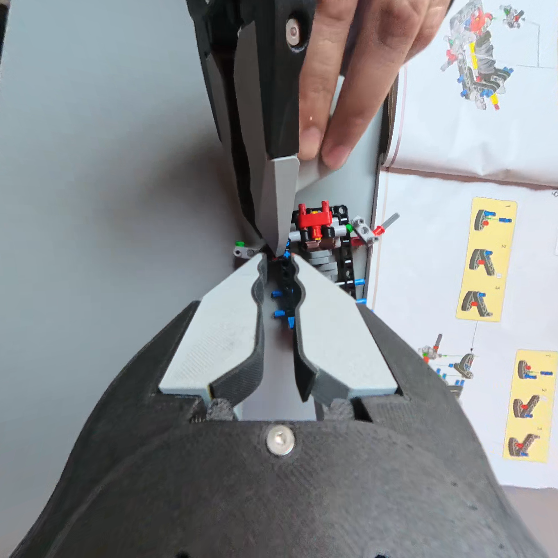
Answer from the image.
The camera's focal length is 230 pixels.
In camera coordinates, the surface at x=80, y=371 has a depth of eighteen centimetres.
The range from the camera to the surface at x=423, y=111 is seventeen centimetres.
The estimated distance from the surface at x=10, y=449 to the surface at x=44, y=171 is twenty-one centimetres.
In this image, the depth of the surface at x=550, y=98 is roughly eighteen centimetres.
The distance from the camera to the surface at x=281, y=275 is eighteen centimetres.
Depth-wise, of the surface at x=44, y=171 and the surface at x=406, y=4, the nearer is the surface at x=406, y=4.
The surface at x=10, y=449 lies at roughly eighteen centimetres from the camera.
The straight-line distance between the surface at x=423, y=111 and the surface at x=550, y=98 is eleven centimetres.
